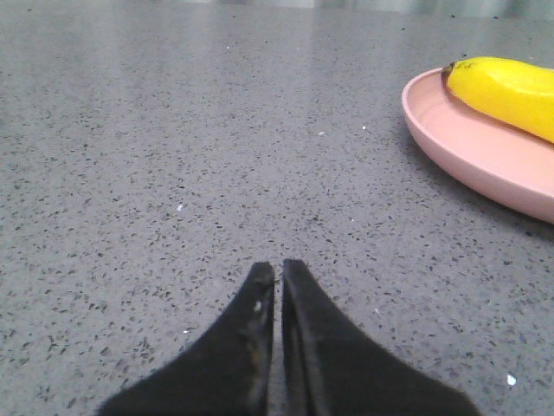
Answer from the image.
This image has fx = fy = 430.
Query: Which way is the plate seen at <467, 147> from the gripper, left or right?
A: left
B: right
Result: B
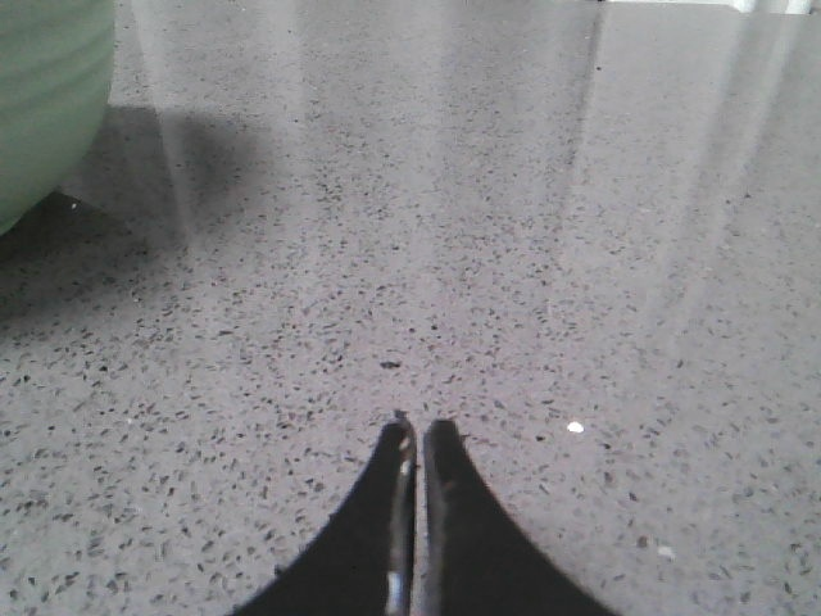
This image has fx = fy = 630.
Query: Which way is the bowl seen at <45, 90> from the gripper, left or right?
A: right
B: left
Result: B
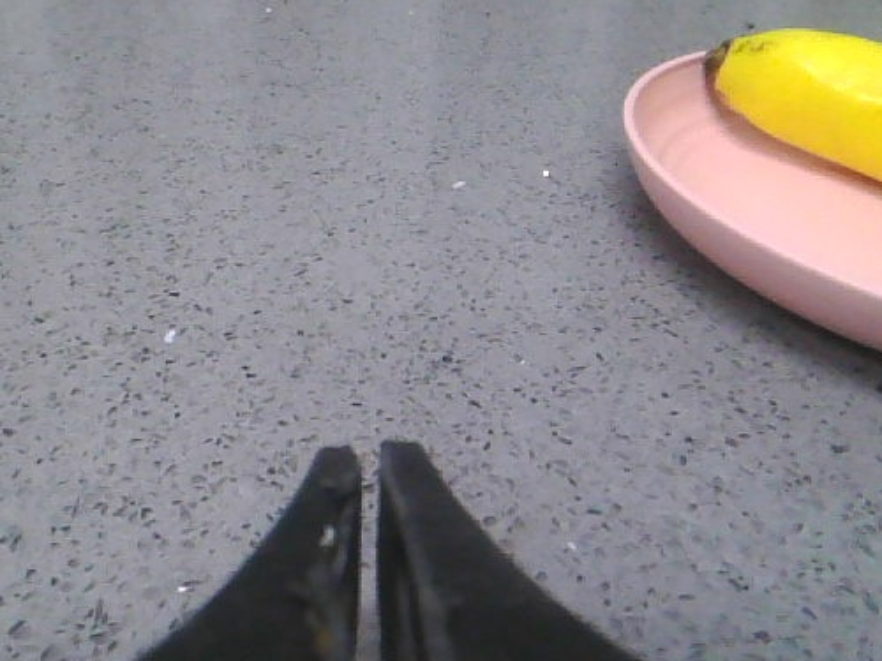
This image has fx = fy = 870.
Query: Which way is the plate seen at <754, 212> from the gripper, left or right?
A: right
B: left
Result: A
